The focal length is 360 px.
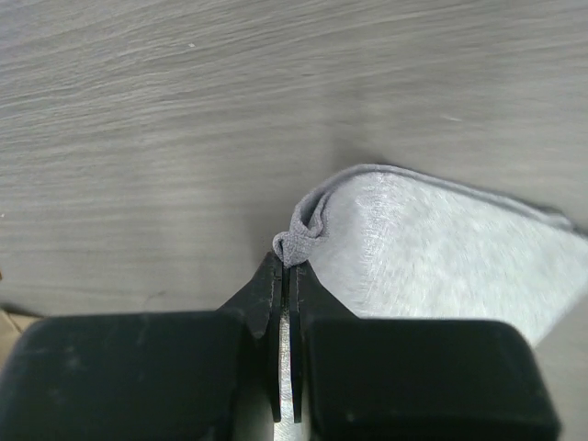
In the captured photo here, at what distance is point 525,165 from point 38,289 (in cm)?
48.7

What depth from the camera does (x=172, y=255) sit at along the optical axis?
321mm

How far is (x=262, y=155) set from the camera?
25.6 cm

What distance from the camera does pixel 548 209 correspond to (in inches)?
8.33

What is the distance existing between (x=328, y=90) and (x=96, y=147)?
204mm

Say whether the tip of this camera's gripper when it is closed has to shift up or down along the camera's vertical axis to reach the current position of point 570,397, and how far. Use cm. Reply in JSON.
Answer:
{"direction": "down", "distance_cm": 10.8}

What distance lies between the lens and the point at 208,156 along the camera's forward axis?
27.1 centimetres

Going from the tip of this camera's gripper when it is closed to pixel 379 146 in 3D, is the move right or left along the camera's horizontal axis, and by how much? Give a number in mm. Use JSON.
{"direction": "right", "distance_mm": 56}

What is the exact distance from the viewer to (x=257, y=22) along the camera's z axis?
0.223m

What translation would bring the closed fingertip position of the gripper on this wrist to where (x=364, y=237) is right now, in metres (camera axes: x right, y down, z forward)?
(0.048, -0.006, 0.089)

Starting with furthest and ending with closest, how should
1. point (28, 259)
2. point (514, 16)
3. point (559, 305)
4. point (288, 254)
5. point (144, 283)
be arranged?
point (28, 259)
point (144, 283)
point (559, 305)
point (514, 16)
point (288, 254)

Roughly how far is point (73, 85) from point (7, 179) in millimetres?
143

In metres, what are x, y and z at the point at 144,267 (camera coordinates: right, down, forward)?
(-0.142, 0.045, 0.339)

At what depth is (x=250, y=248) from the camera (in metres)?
0.291

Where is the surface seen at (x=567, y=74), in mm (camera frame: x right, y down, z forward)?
(141, -75, 185)

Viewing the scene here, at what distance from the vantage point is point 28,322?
424 mm

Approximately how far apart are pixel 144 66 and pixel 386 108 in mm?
175

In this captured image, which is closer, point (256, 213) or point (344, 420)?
point (344, 420)

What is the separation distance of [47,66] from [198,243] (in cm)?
18.6

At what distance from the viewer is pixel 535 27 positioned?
181mm

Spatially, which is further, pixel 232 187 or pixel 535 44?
pixel 232 187

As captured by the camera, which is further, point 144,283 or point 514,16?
point 144,283

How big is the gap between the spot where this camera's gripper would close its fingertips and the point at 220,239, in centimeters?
15.9

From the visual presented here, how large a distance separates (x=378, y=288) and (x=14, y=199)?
1.203ft

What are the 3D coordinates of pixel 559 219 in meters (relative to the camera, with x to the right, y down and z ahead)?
(0.156, -0.001, 0.210)

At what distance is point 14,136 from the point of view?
12.85 inches

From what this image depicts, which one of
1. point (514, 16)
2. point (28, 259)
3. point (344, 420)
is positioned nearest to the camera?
point (344, 420)
